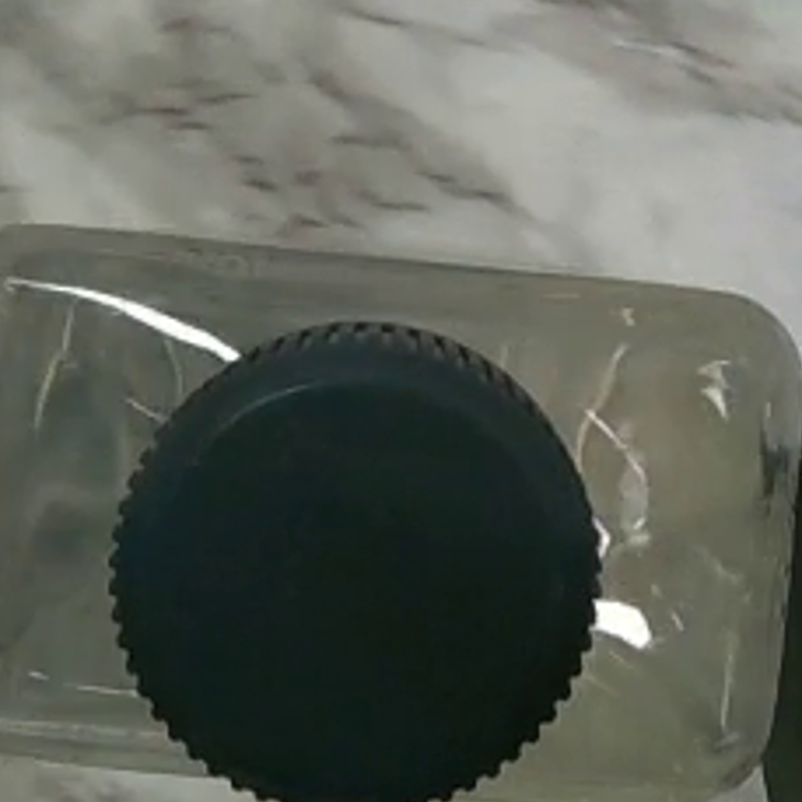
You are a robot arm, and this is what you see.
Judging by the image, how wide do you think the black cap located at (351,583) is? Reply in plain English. 35 mm, roughly.
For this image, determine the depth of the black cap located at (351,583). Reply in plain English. I'd estimate 99 mm.
